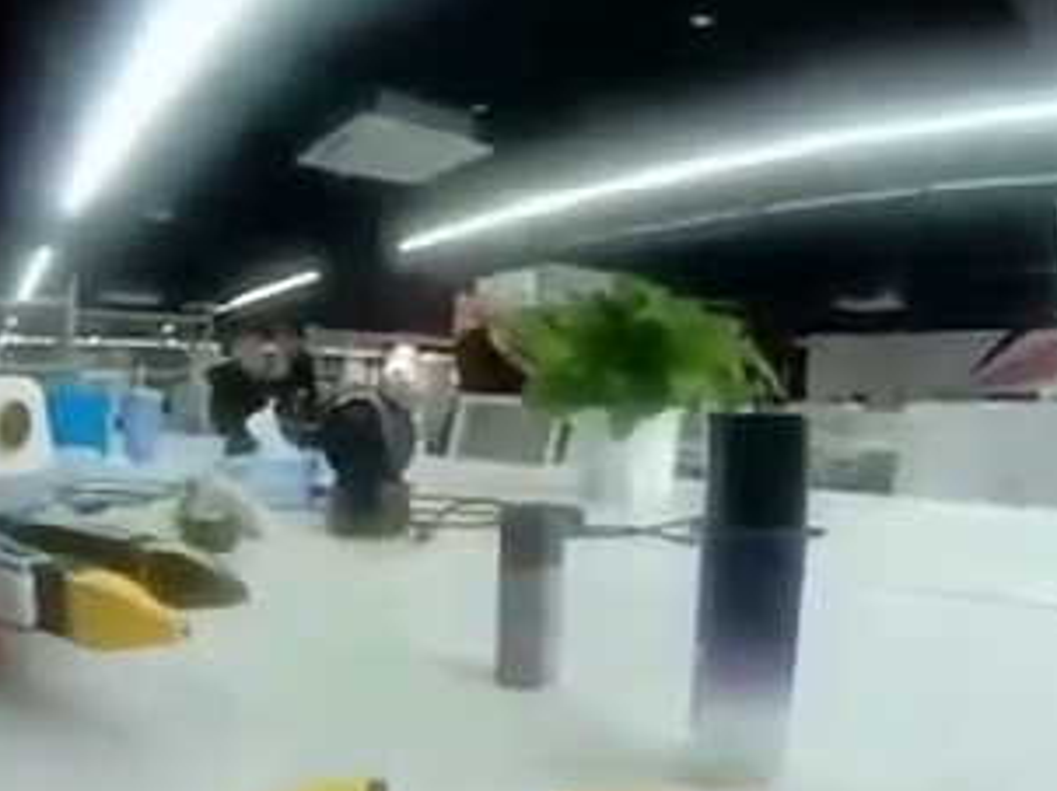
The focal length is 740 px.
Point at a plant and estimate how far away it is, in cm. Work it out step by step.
Position in the image: (624, 351)
Opposite edges: (530, 382), (739, 325)
Size in pixels = sqrt((739 - 530)^2 + (382 - 325)^2) = 217 px
True size: about 30.9 cm
Distance from the camera = focal length * true size / size in pixels = 740 * 30.9 / 217 = 105.4 cm
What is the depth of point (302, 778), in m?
0.224
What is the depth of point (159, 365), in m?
4.914
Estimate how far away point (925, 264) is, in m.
4.726
